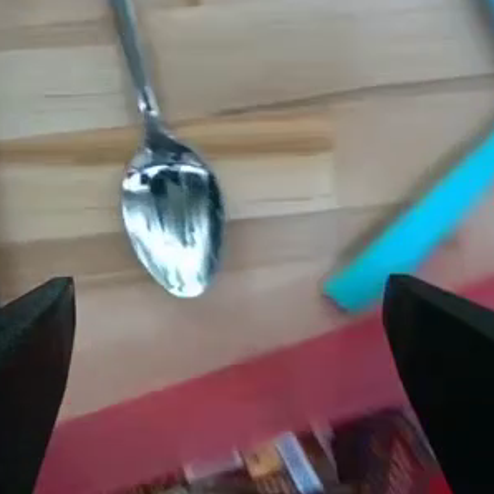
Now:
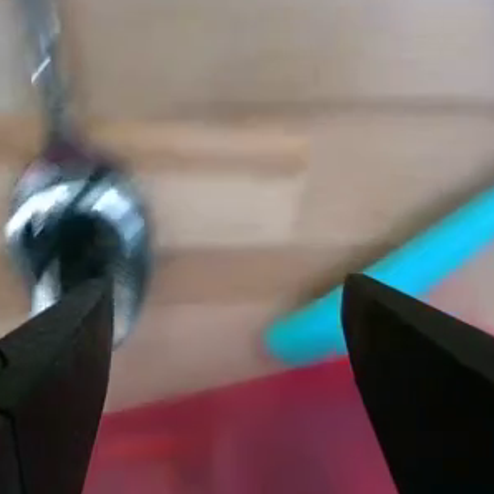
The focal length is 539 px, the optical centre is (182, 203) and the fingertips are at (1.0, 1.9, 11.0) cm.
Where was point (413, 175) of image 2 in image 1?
[420, 142]
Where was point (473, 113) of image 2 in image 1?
[453, 89]
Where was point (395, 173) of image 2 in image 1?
[404, 141]
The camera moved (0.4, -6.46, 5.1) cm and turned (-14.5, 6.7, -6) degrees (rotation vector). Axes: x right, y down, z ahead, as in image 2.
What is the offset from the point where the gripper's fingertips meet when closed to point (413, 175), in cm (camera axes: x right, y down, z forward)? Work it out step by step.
Match in image 1: (420, 142)
Lens distortion: small
Without the rotation = (420, 142) rotated by (14.5, -6.7, 6) degrees = (371, 26)
Disparity in y = 26 - 175 = -149 px
Pixels from centre = 26 - 203 = -177 px
Depth = (focal length · move down - pixels from centre · move ahead) / disparity = (539 · (-6.46) - (-177) · 5.1) / (-149) = (-3481.94 - (-902.7)) / (-149) = -2579.24 / (-149) = 17.3 cm
Right of the camera = (x - centre x) · depth / focal length = (413 - 182) · 17.3 / 539 = 7.4 cm
Down from the camera = (y - centre y) · depth / focal length = (175 - 203) · 17.3 / 539 = -0.9 cm
Offset = (right, down, depth) - fingertips = (7.4, -0.9, 17.3) - (1.0, 1.9, 11.0) = (6.4, -2.8, 6.3) cm
Would closing now pinch that exact spot? no
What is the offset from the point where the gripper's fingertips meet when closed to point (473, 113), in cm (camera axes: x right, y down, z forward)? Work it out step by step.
Match in image 1: (453, 89)
Lens distortion: small
Without the rotation = (453, 89) rotated by (14.5, -6.7, 6) degrees = (414, -26)
Disparity in y = -26 - 113 = -139 px
Pixels from centre = -26 - 203 = -229 px
Depth = (focal length · move down - pixels from centre · move ahead) / disparity = (539 · (-6.46) - (-229) · 5.1) / (-139) = (-3481.94 - (-1167.9)) / (-139) = -2314.04 / (-139) = 16.6 cm
Right of the camera = (x - centre x) · depth / focal length = (473 - 182) · 16.6 / 539 = 9.0 cm
Down from the camera = (y - centre y) · depth / focal length = (113 - 203) · 16.6 / 539 = -2.8 cm
Offset = (right, down, depth) - fingertips = (9.0, -2.8, 16.6) - (1.0, 1.9, 11.0) = (8.0, -4.7, 5.6) cm
Would closing now pinch that exact spot? no
